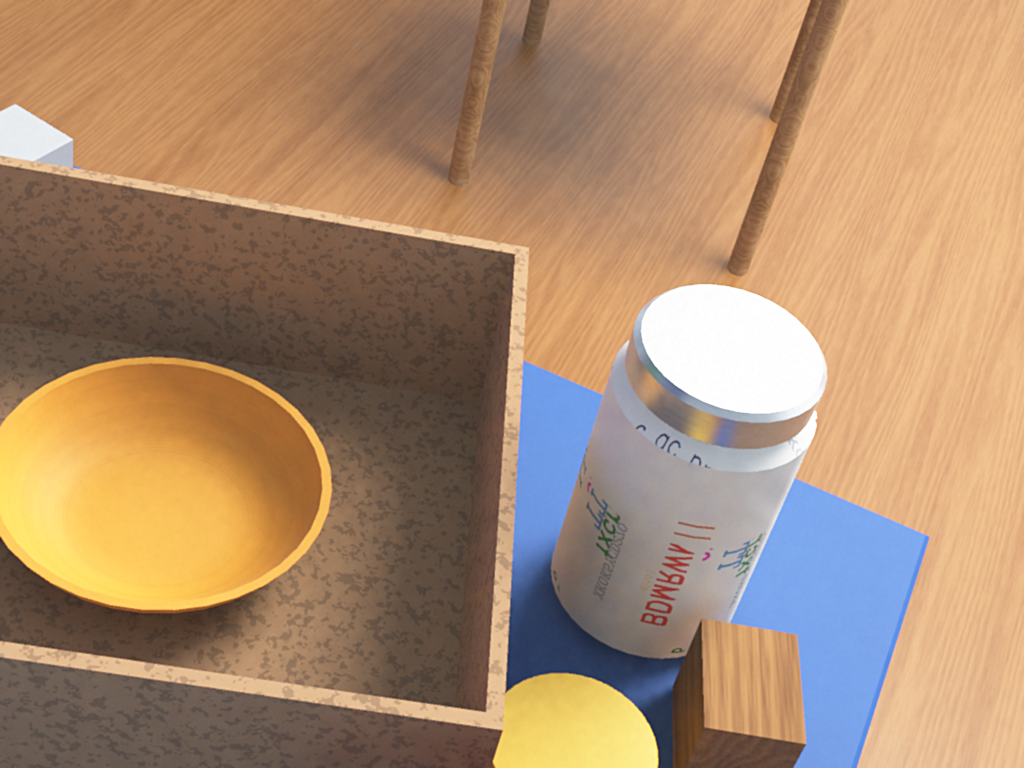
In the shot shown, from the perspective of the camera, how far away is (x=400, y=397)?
1.994ft

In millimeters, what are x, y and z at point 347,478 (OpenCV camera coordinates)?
(-57, 33, 574)

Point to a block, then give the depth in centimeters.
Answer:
[738,699], 49.3 centimeters

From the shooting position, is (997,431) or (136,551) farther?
(997,431)

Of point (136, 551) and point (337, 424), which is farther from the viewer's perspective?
point (337, 424)

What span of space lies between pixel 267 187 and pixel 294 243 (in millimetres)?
1520

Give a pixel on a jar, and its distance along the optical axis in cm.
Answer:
(686, 467), 47.9 cm

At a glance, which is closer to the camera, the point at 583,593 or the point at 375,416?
the point at 583,593

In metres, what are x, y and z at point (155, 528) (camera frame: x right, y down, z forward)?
(-0.116, 0.047, 0.537)

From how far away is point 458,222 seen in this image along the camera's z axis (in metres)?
2.08

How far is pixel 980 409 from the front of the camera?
78.92 inches

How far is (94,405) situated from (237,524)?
65 millimetres

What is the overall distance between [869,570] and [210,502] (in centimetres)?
23.6

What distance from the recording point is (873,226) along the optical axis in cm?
224.3

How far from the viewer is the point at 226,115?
2149mm

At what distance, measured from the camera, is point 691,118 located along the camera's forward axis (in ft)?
7.72

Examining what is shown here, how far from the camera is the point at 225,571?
528mm

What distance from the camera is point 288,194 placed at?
205.4 cm

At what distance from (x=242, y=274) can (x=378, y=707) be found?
0.677 ft
